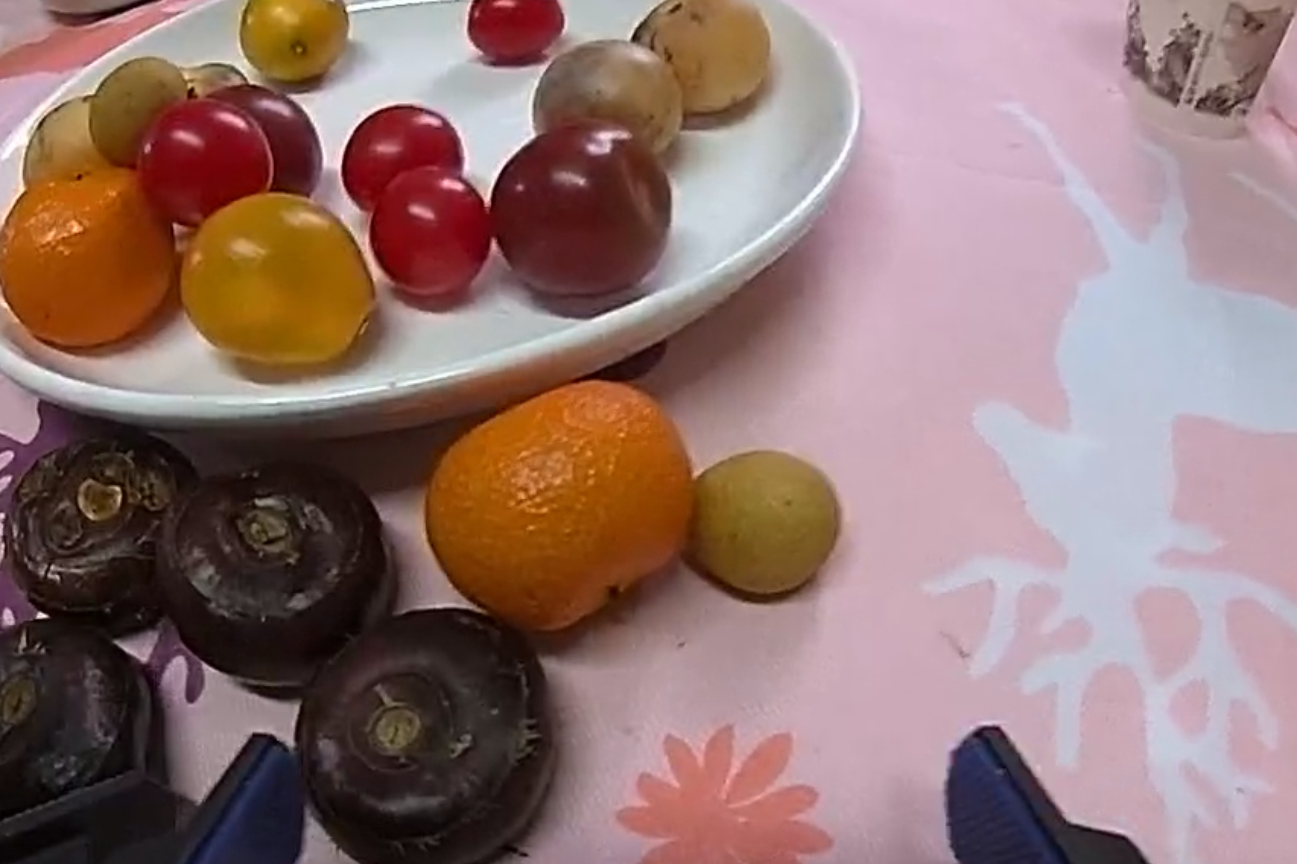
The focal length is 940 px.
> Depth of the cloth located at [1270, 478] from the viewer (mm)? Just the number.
176
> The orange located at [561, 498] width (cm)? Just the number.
4.4
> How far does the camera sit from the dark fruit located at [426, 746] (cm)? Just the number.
13.4
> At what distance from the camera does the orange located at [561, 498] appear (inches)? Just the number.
5.6
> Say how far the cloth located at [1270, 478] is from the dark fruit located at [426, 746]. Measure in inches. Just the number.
7.3
